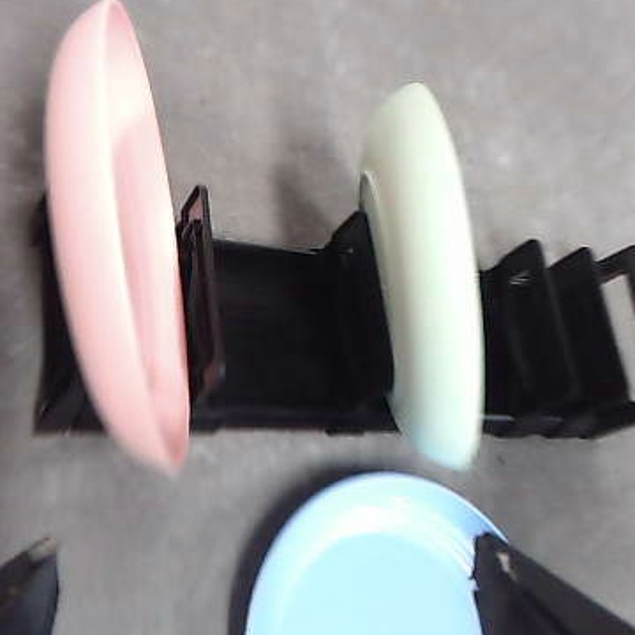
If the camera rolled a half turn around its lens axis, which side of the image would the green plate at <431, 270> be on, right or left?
left
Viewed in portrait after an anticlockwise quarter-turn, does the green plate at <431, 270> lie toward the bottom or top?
top
